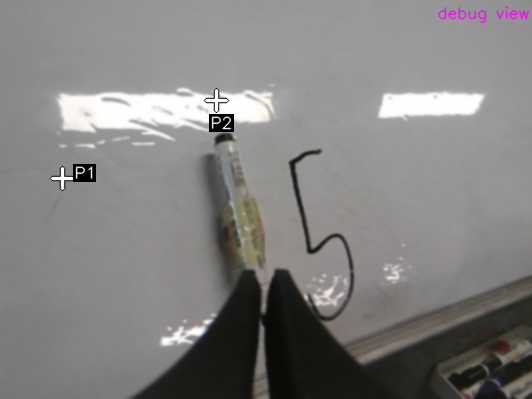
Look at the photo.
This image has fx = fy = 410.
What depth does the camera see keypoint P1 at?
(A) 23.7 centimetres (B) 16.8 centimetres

A

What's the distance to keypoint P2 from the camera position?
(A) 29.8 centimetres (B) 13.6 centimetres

A

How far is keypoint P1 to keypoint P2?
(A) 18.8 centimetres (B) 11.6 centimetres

B

